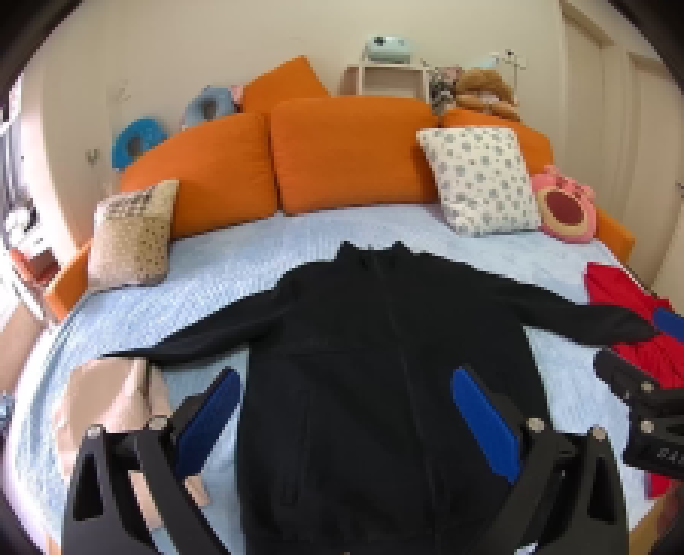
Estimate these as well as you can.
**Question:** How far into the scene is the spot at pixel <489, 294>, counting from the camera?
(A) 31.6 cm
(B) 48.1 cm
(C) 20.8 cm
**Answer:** (B) 48.1 cm

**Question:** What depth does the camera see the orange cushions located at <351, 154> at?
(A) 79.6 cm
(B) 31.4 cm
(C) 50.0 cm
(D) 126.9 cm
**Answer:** (A) 79.6 cm

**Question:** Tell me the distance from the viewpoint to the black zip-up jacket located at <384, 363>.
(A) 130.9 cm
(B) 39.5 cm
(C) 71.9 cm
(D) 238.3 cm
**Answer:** (B) 39.5 cm

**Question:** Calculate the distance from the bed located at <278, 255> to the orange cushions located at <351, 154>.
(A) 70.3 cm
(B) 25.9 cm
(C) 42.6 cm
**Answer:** (C) 42.6 cm

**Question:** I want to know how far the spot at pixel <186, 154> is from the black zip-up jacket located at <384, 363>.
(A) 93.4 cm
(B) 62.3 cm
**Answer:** (A) 93.4 cm

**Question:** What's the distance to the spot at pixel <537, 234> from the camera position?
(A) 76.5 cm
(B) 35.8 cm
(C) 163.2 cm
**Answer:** (A) 76.5 cm

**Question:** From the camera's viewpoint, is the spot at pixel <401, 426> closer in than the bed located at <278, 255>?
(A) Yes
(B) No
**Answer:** (A) Yes

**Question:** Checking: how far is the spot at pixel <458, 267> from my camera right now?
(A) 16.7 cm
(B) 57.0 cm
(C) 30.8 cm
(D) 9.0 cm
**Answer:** (B) 57.0 cm

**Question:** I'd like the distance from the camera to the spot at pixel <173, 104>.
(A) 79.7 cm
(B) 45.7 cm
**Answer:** (A) 79.7 cm

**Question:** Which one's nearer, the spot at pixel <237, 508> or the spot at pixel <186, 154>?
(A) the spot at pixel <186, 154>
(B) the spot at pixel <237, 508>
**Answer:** (B) the spot at pixel <237, 508>

